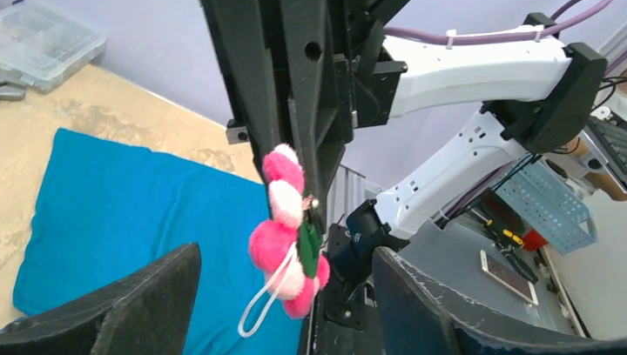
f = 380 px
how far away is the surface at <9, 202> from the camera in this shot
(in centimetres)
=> Relative to the camera, the surface at <9, 202> sits at a depth of 44.8 centimeters.
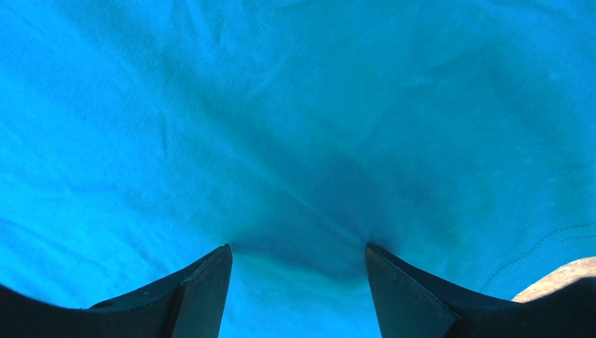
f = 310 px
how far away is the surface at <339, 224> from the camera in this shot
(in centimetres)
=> Relative to the camera, the surface at <339, 224> sits at a depth of 14.7 centimeters.
